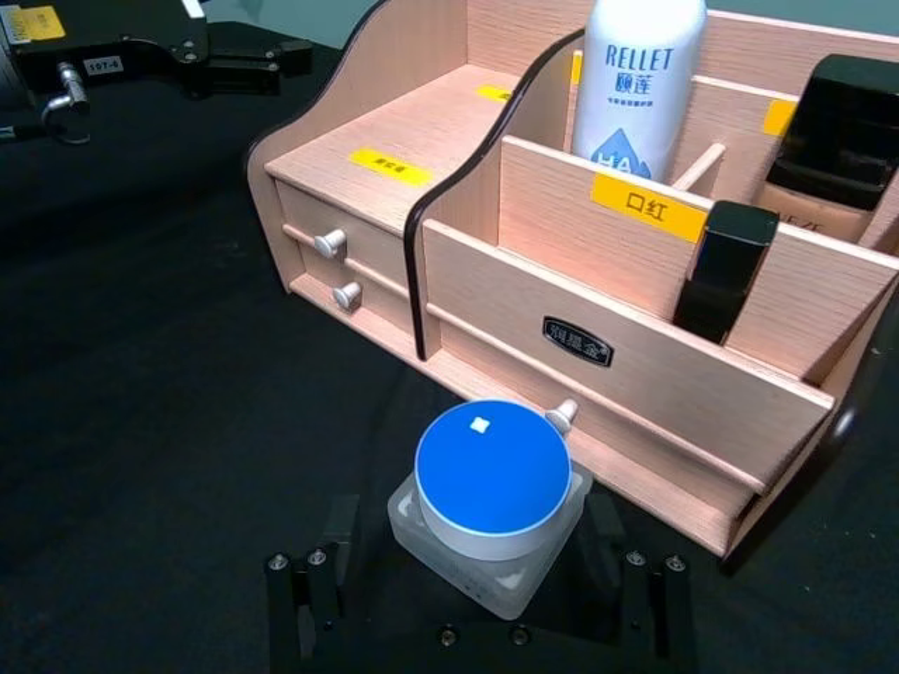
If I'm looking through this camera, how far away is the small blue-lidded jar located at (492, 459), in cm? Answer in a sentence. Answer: Looking through the camera, the small blue-lidded jar located at (492, 459) is about 19.1 cm away.
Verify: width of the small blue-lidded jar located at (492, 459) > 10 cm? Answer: no
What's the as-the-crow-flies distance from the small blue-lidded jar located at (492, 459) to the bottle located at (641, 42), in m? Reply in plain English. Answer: Straight-line distance, the small blue-lidded jar located at (492, 459) to the bottle located at (641, 42): 0.158 m.
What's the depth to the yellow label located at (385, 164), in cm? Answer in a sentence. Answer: Relative to the camera, the yellow label located at (385, 164) sits at a depth of 28.2 cm.
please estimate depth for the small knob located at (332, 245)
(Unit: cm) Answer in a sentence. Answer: The small knob located at (332, 245) has a depth from the camera of 27.6 cm.
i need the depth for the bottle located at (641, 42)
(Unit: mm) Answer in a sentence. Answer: From the viewpoint of this photo, the bottle located at (641, 42) is 197 mm away.
